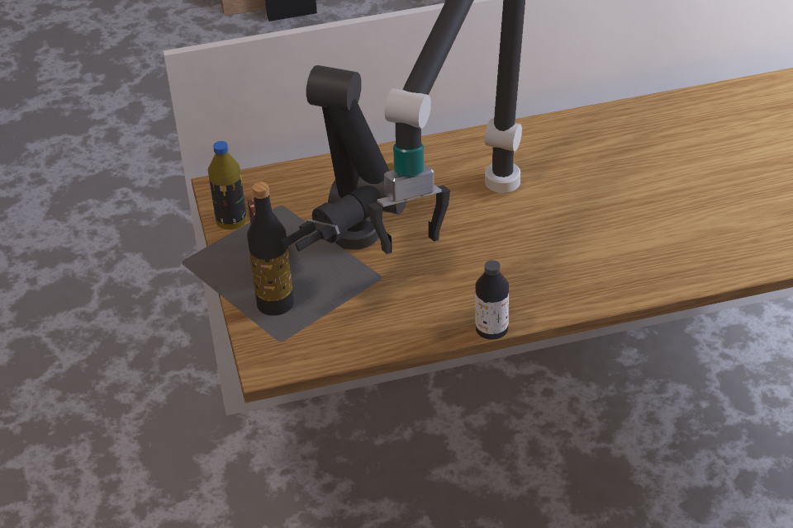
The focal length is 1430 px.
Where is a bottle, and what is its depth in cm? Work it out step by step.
Location: (269, 256)
Edge pixels: (250, 251), (282, 246)
Size in the image = √((282 − 250)² + (251 − 246)²) = 32 px
Actual size ≈ 6.4 cm
Depth = focal length × actual size ÷ size in the image = 1430 × 6.4 ÷ 32 = 286.0 cm
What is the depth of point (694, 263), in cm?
295.1
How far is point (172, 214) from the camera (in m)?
4.464
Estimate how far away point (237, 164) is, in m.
3.017
